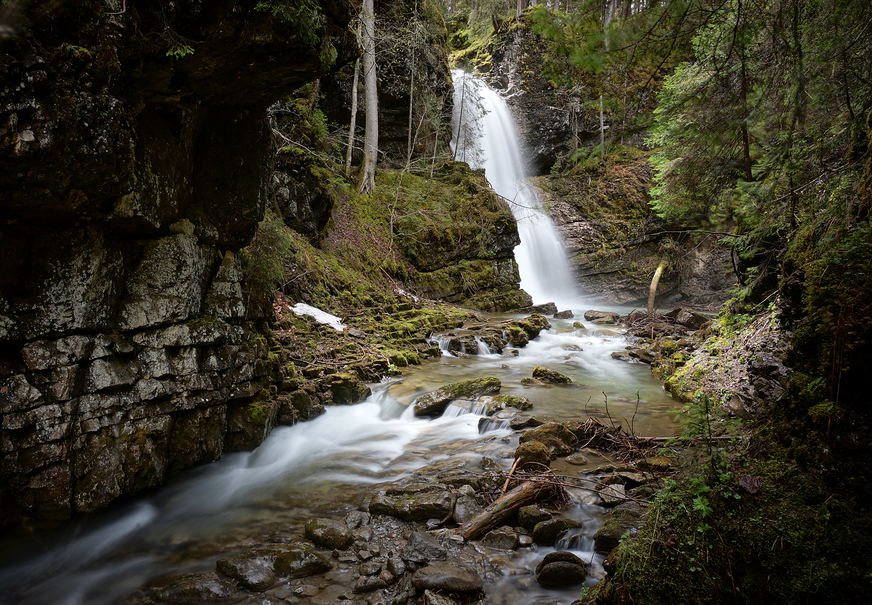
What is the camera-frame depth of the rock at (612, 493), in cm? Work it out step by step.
Opposite edges: (598, 494), (625, 494)
True size parallel to the image plane: about 29.3 cm
Size in pixels = 625 - 598 = 27 px
Focal length: about 410 px
Distance = focal length * true size / size in pixels = 410 * 29.3 / 27 = 444.9 cm
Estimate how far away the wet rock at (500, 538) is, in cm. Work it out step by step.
Opposite edges: (482, 539), (517, 541)
True size parallel to the image plane: about 34.4 cm
Size in pixels = sqrt((517 - 482)^2 + (541 - 539)^2) = 35 px
Distance = focal length * true size / size in pixels = 410 * 34.4 / 35 = 403.0 cm
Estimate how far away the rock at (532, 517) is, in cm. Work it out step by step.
Opposite edges: (517, 516), (552, 516)
True size parallel to the image plane: about 35.3 cm
Size in pixels = 552 - 517 = 35 px
Distance = focal length * true size / size in pixels = 410 * 35.3 / 35 = 413.5 cm
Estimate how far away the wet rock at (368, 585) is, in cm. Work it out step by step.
Opposite edges: (353, 588), (387, 584)
True size parallel to the image plane: about 28.2 cm
Size in pixels = sqrt((387 - 353)^2 + (588 - 584)^2) = 34 px
Distance = focal length * true size / size in pixels = 410 * 28.2 / 34 = 340.1 cm
